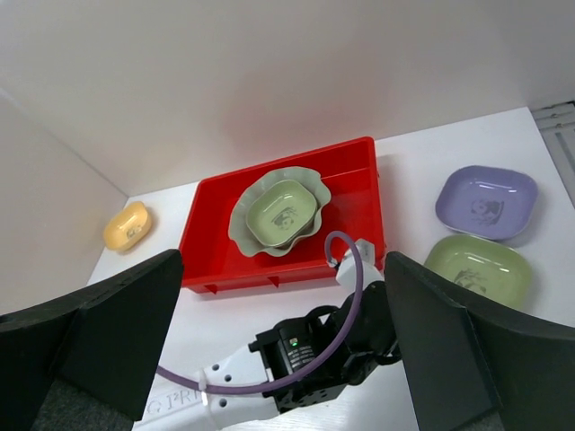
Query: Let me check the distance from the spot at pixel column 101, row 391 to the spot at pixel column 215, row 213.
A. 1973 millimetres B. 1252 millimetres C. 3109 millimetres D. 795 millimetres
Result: D. 795 millimetres
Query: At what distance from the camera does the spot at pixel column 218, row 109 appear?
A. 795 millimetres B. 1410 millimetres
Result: A. 795 millimetres
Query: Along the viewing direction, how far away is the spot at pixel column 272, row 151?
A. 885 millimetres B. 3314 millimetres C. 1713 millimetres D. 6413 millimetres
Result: A. 885 millimetres
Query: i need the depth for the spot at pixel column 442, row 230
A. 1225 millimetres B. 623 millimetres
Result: B. 623 millimetres
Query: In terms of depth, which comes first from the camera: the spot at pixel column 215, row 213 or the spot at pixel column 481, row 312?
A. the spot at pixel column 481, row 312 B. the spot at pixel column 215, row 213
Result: A. the spot at pixel column 481, row 312
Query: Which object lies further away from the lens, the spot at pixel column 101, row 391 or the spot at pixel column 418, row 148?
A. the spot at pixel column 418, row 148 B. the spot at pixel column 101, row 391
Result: A. the spot at pixel column 418, row 148
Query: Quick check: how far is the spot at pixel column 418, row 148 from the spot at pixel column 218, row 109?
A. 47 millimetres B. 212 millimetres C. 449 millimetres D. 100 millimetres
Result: C. 449 millimetres
